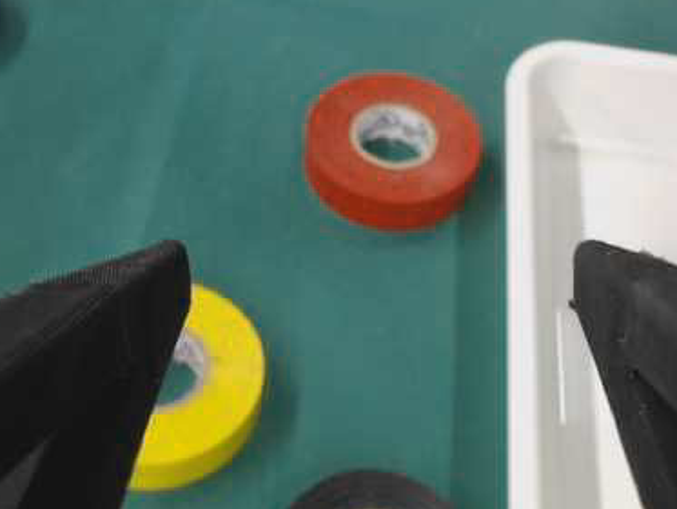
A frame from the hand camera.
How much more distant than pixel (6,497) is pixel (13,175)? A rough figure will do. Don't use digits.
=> three hundred forty millimetres
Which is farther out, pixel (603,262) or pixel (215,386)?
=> pixel (215,386)
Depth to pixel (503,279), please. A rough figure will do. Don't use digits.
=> four hundred sixty-two millimetres
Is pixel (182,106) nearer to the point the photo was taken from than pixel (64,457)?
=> no
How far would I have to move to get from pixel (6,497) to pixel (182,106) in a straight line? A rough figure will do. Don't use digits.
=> three hundred eighty-four millimetres
